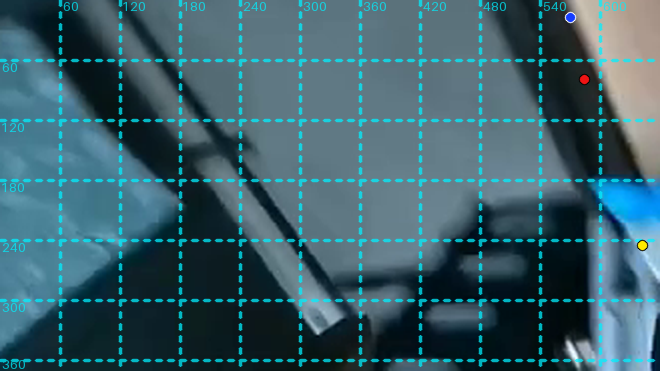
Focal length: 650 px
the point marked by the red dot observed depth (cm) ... 16
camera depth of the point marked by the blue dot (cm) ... 15
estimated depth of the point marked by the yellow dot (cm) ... 17
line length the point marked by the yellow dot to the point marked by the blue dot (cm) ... 7
